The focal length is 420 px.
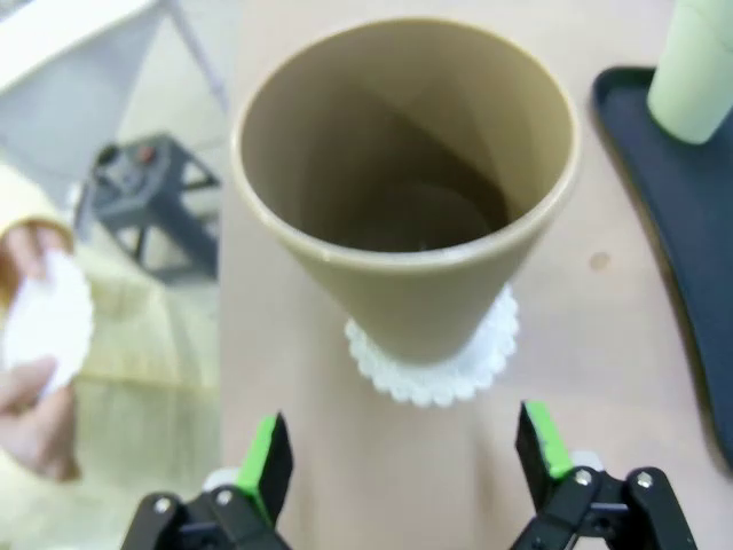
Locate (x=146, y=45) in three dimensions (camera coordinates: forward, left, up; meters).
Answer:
(1.971, 1.310, 1.406)

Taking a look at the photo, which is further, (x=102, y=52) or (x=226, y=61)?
(x=102, y=52)

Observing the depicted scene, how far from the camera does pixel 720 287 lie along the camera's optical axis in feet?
0.685

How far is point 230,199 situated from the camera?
0.286 m

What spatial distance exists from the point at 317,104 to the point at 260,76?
0.268 meters

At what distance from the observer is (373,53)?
11.4 cm

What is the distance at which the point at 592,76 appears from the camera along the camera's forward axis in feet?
0.958

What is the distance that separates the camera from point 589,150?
263 millimetres

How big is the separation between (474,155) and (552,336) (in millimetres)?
124

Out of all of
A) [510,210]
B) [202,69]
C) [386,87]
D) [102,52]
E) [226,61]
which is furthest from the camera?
[102,52]

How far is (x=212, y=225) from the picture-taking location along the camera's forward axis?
1.284 metres

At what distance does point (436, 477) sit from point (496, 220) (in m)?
0.132

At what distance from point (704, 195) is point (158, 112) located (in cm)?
199.4

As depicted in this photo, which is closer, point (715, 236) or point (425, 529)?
point (425, 529)

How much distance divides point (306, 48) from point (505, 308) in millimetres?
176

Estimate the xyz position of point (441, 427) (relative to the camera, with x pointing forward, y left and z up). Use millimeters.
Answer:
(210, -40, -77)

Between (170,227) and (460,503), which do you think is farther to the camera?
(170,227)

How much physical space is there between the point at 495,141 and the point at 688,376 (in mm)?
194

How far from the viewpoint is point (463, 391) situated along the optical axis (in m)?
0.214

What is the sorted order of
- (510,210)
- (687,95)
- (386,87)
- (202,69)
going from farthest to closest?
(202,69) > (687,95) > (510,210) > (386,87)

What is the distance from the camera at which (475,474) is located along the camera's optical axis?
197 millimetres

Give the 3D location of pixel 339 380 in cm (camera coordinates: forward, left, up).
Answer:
(22.7, 1.5, -5.5)

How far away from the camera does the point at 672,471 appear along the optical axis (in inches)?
6.94
